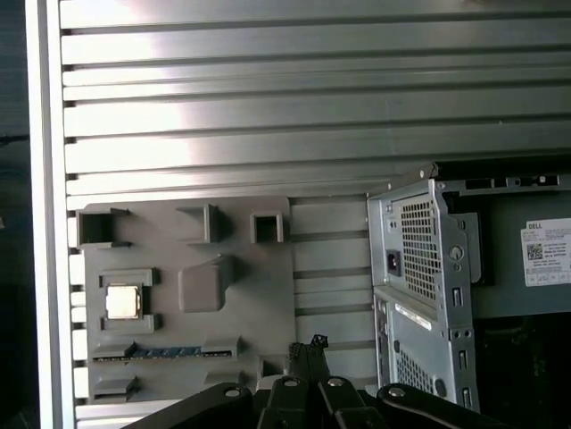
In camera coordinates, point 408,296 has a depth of 308 mm.
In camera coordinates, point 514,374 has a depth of 367 mm.
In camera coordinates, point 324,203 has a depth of 386 mm.
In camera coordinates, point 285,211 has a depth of 379 mm.
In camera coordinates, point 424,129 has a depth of 390 mm.
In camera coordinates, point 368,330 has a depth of 382 mm.
